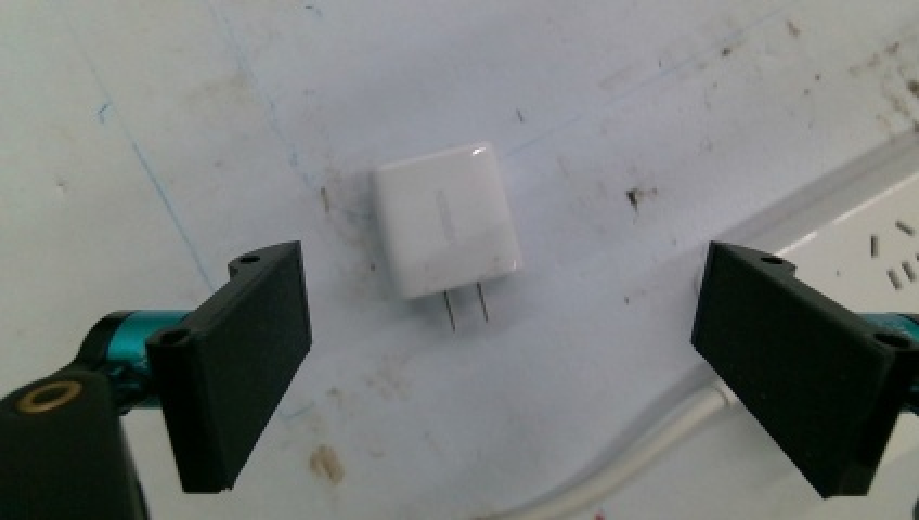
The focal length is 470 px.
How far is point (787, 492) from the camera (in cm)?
19.2
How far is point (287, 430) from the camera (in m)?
0.18
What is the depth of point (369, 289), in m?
0.19
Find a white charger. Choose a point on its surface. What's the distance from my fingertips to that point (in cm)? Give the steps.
Where the fingertips would meet: pixel (499, 291), depth ≈ 11.4 cm
White charger: pixel (434, 219), depth ≈ 17.9 cm
Ahead = object depth - fingertip depth = 17.9 - 11.4 = 6.5 cm
Right of the fingertips ≈ -1.9 cm
Down from the fingertips ≈ -2.3 cm
Distance = √(ahead² + right² + down²) = √(6.5² + (-1.9)² + (-2.3)²) = 7.2 cm
